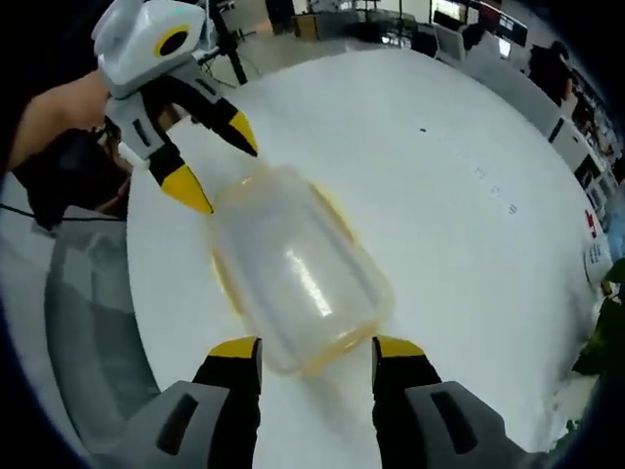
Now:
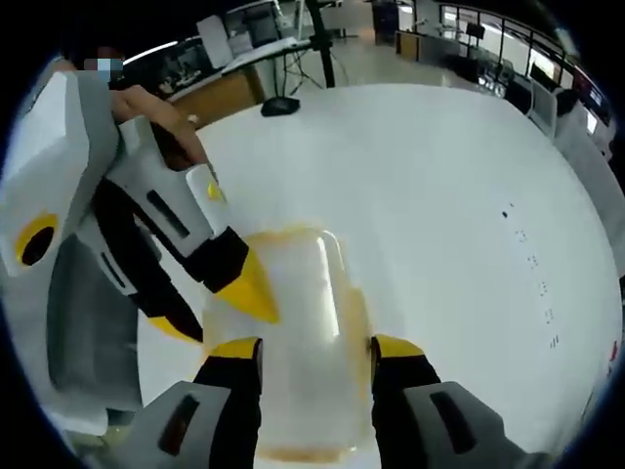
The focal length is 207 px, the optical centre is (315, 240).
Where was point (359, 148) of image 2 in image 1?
[289, 119]
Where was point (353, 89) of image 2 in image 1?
[267, 77]
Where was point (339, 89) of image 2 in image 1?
[253, 82]
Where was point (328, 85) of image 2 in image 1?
[241, 82]
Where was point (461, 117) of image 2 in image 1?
[369, 73]
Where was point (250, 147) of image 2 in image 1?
[194, 150]
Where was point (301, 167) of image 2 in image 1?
hidden
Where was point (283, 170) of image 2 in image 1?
[231, 155]
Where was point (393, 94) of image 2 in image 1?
[304, 72]
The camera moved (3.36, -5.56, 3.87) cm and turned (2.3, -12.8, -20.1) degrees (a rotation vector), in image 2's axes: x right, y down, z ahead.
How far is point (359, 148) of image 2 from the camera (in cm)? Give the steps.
In image 1: (289, 119)
Lens distortion: too large to triangulate
Estimated depth ≈ 30.9 cm
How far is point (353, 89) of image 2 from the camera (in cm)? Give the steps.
In image 1: (267, 77)
Lens distortion: too large to triangulate
Estimated depth ≈ 45.1 cm
